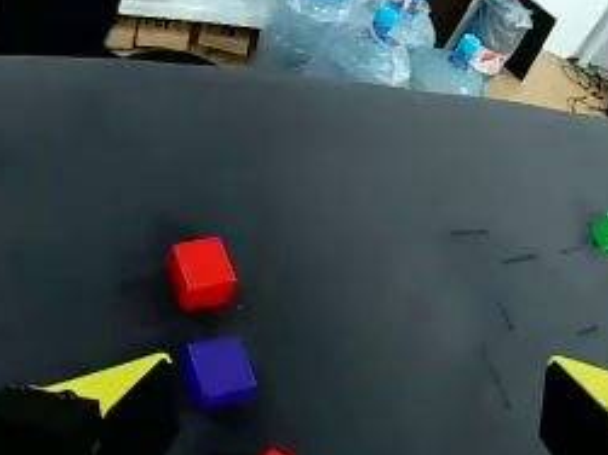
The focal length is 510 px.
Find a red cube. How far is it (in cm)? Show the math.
Position in the image: (202, 274)
Opposite edges: (194, 240), (211, 306)
Span in the image = sqrt((211 - 194)^2 + (306 - 240)^2) = 68 px
Real span ≈ 3.9 cm
Distance = focal length * real span / span in the image = 510 * 3.9 / 68 = 29.2 cm
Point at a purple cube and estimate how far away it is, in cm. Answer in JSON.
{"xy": [219, 371], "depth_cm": 23.9}
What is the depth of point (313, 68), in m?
1.370
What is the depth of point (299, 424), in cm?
26.4
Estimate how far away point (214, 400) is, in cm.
23.6
